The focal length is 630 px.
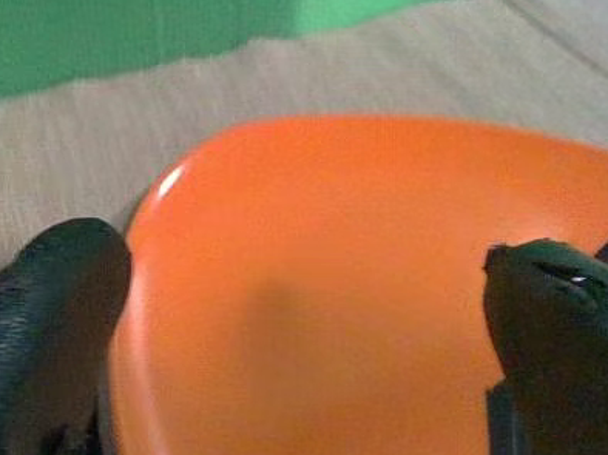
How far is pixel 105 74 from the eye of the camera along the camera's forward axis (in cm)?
28.4

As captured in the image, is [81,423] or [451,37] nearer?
[81,423]

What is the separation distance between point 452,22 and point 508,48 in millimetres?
34

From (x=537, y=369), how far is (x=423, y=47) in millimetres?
275

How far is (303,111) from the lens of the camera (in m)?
0.289

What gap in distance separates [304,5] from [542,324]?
0.266m

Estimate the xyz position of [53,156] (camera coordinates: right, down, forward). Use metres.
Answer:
(-0.102, -0.029, 0.248)

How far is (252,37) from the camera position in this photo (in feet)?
1.034

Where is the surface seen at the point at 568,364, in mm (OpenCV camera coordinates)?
(32, 17, 81)

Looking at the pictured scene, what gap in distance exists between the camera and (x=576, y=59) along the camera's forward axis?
349mm

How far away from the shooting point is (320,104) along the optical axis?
294mm

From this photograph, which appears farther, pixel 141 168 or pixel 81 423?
pixel 141 168

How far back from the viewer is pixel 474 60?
0.335 meters

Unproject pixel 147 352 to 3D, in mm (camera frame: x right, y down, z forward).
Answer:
(-44, 35, 172)

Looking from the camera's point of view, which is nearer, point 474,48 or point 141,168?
point 141,168

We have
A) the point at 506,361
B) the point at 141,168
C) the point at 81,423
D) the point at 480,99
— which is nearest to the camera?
the point at 81,423

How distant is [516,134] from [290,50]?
0.387ft

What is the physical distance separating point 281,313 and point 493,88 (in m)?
0.189

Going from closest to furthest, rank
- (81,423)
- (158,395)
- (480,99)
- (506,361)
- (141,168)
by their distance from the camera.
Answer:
(81,423) → (506,361) → (158,395) → (141,168) → (480,99)

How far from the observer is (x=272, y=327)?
0.188 m

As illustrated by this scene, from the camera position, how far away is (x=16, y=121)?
258mm

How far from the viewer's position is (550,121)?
30.8cm

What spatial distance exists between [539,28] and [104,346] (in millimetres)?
346
